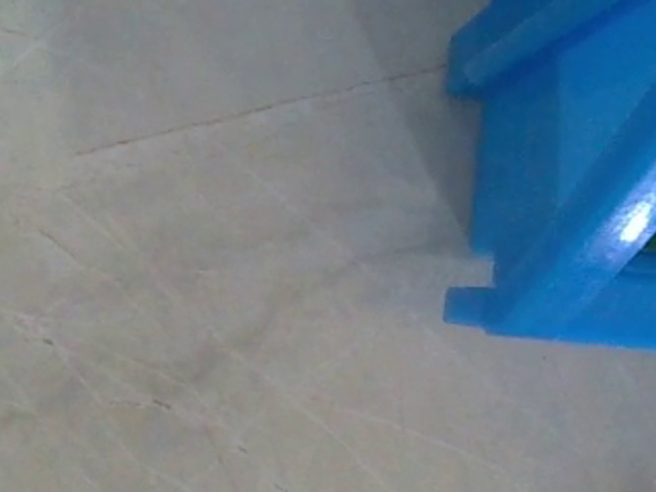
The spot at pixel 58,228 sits 20 centimeters from the camera.
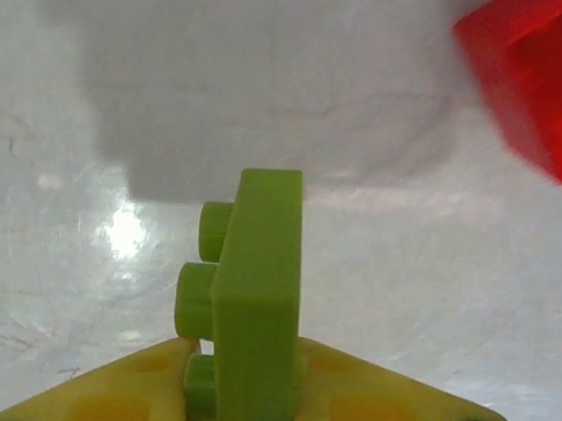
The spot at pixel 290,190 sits 9 centimeters from the camera.
